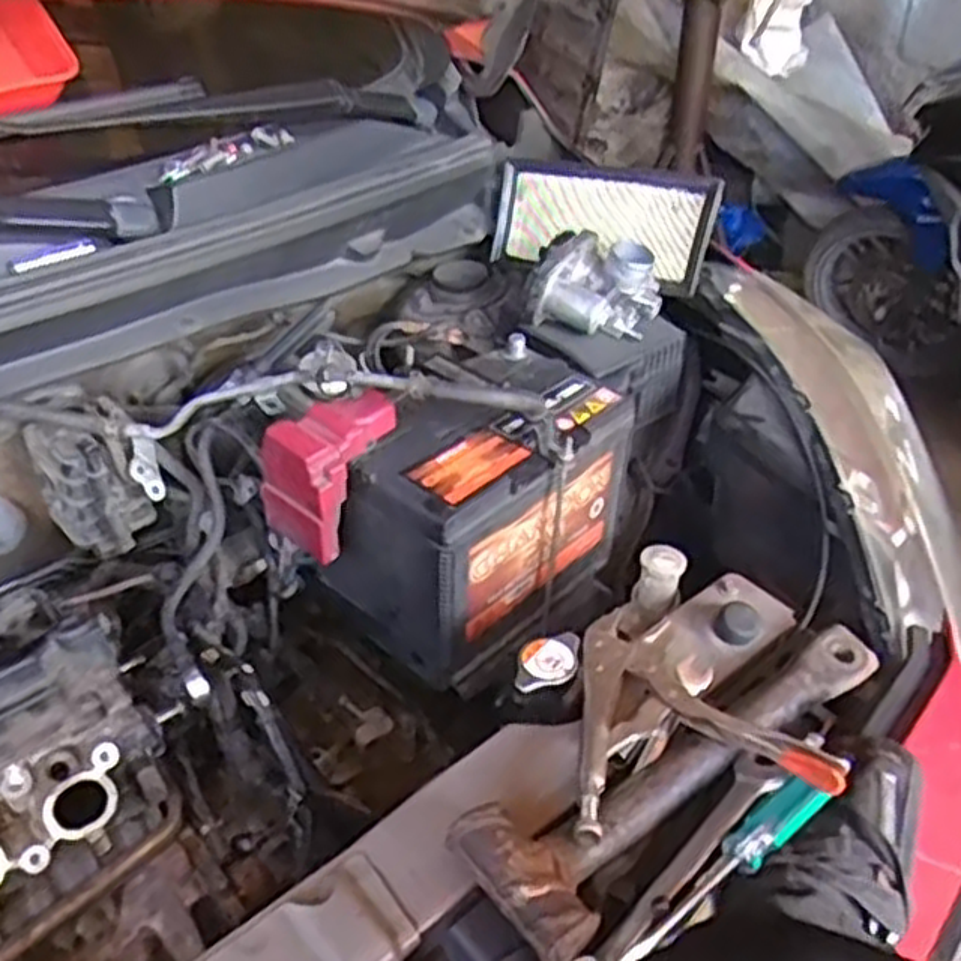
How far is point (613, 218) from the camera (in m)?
1.020
